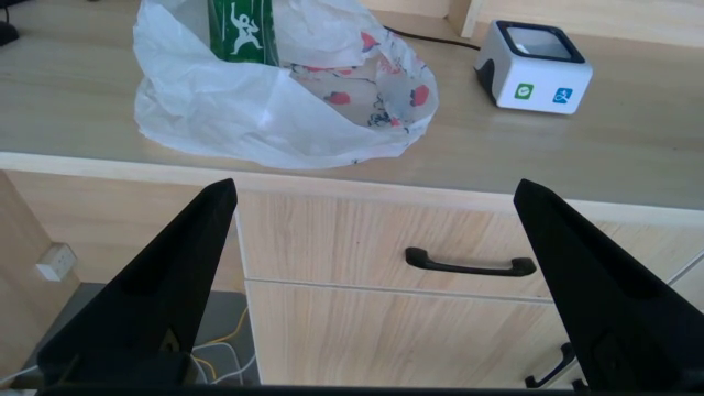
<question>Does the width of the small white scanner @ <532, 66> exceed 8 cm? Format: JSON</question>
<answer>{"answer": true}</answer>
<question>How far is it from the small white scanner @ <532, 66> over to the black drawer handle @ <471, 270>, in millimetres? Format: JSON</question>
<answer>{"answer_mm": 225}</answer>
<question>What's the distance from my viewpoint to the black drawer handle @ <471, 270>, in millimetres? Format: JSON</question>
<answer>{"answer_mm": 336}</answer>
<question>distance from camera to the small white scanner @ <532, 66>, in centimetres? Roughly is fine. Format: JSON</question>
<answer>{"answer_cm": 38}</answer>
